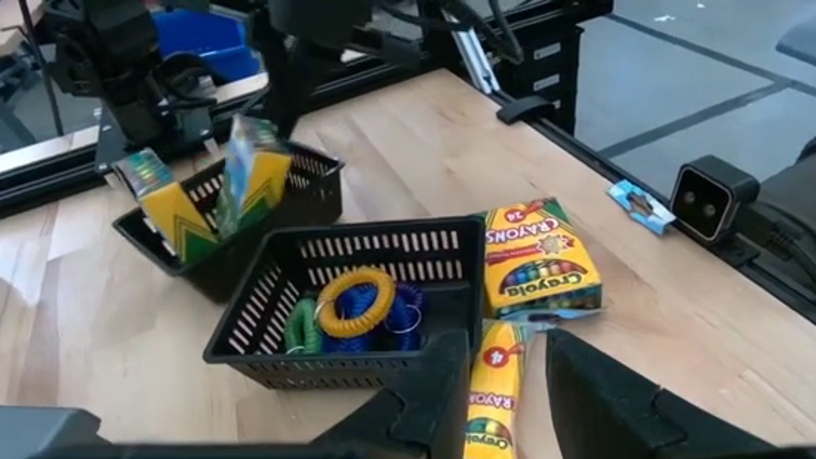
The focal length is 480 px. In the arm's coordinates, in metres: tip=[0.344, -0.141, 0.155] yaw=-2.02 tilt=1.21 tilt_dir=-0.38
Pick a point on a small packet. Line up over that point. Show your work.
Small packet: pixel (489, 456)
Where the gripper would land: below the picture
Offset right in the picture ≈ -0.023 m
Offset up in the picture ≈ 0.048 m
Picture right, in the arm's axes = (cos(yaw), sin(yaw)) = (cos(-2.02), sin(-2.02)) = (-0.434, -0.901)
Picture up, in the arm's axes = (-sin(yaw), cos(yaw)) = (0.901, -0.434)
Move = offset right × picture right + offset up × picture up = -0.023 × (-0.434, -0.901) + 0.048 × (0.901, -0.434) = (0.053, 0.000) m
New position = tip + move = (0.344, -0.141) + (0.053, 0.000) = (0.397, -0.141) m
Distance to move = √(0.053² + 0.000²) = 0.053 m
Already lined up (within 0.02 m)? 0.053 ≥ 0.02, so no
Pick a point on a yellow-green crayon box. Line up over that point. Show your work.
Yellow-green crayon box: pixel (542, 276)
Where the gripper would land: below the picture
Offset right in the picture ≈ 0.018 m
Offset up in the picture ≈ 0.166 m
Picture right, in the arm's axes = (cos(yaw), sin(yaw)) = (cos(-2.02), sin(-2.02)) = (-0.434, -0.901)
Picture up, in the arm's axes = (-sin(yaw), cos(yaw)) = (0.901, -0.434)
Move = offset right × picture right + offset up × picture up = 0.018 × (-0.434, -0.901) + 0.166 × (0.901, -0.434) = (0.142, -0.088) m
New position = tip + move = (0.344, -0.141) + (0.142, -0.088) = (0.486, -0.229) m
Distance to move = √(0.142² + (-0.088)²) = 0.167 m
Already lined up (within 0.02 m)? 0.167 ≥ 0.02, so no
